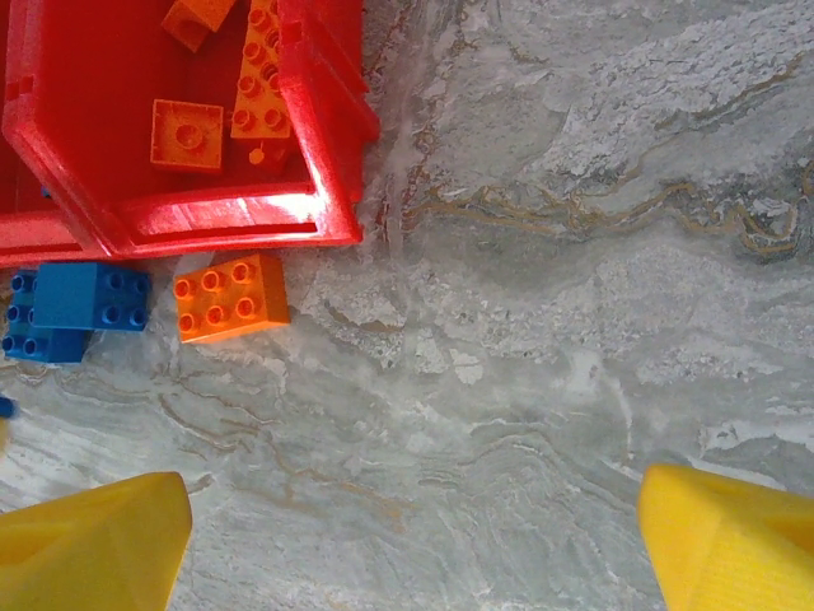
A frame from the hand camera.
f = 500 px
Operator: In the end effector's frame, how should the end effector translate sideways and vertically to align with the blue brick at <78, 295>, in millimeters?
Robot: To center the blue brick at <78, 295> on the tool axis, the gripper moves 158 millimeters to the left and 24 millimeters down.
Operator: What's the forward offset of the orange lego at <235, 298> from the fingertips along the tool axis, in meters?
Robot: Projected onto the approach axis, the distance from the fingertips to the orange lego at <235, 298> comes to 0.135 meters.
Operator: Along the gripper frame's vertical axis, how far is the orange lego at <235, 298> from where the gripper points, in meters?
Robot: The up/down offset of the orange lego at <235, 298> from the tool axis, in the gripper's frame, is 0.020 meters down.
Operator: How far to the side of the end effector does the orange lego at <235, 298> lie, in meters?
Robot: The side offset from the fingertips to the orange lego at <235, 298> works out to 0.078 meters to the left.
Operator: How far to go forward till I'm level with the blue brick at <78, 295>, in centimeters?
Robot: Along where the gripper points, the separation between its tips and the blue brick at <78, 295> is 14.6 centimeters.
